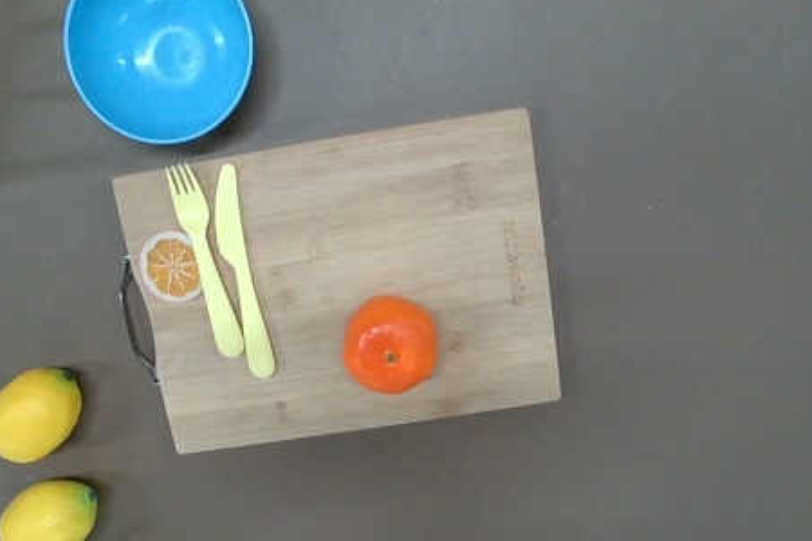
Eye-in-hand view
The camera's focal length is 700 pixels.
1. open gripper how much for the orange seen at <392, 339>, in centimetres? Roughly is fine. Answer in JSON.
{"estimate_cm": 7}
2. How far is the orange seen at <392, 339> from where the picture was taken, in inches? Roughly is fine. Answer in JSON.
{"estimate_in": 20}
